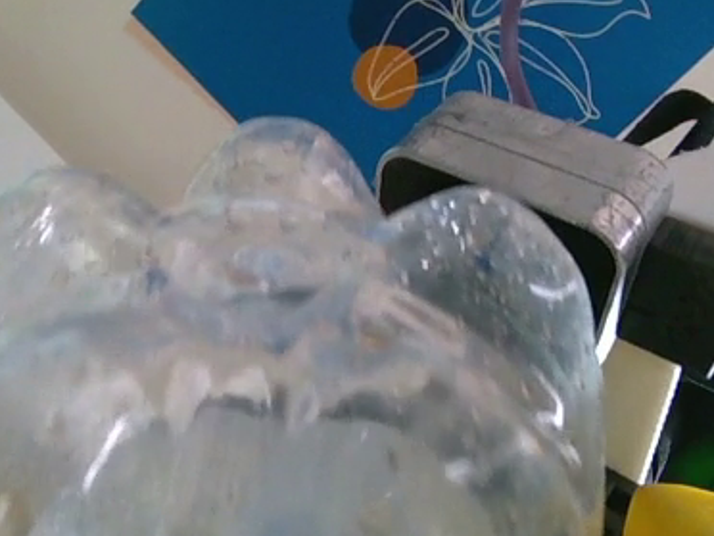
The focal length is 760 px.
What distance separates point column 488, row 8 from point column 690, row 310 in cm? 61.8 cm
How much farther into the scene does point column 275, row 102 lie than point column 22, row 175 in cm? 12.4 cm
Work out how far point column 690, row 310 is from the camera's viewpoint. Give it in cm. 12.2 cm
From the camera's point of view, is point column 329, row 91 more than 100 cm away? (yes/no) no
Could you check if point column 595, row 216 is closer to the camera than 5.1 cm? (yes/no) no
